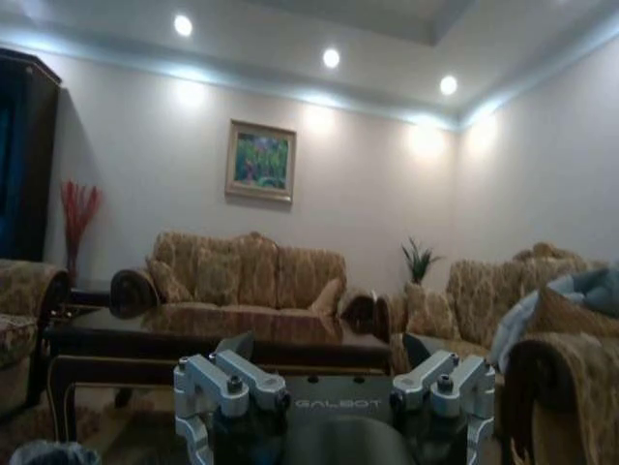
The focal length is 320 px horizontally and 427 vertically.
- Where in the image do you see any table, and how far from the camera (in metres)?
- 193,342, 1.54 meters
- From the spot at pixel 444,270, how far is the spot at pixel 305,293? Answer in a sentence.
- It's about 1.88 meters.
